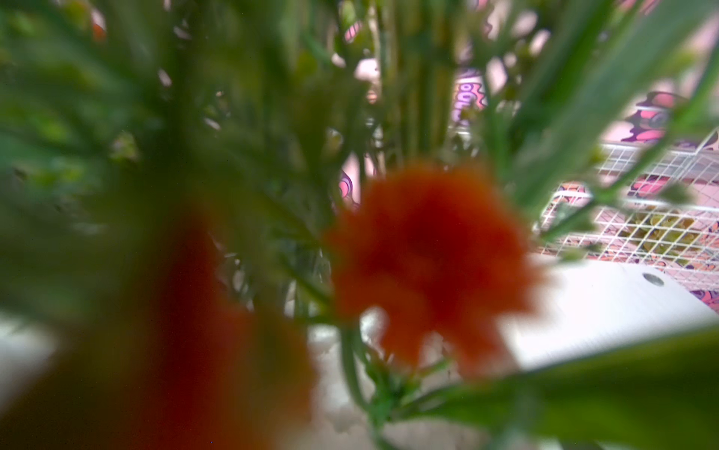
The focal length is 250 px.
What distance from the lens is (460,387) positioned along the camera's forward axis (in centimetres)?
7.5

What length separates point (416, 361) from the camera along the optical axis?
80 mm

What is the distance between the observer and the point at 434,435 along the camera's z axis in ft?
0.254

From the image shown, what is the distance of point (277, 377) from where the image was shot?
3.08 inches

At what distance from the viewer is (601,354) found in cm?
6.4

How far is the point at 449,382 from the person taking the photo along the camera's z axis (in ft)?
0.259

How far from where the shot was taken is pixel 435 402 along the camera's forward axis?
84mm
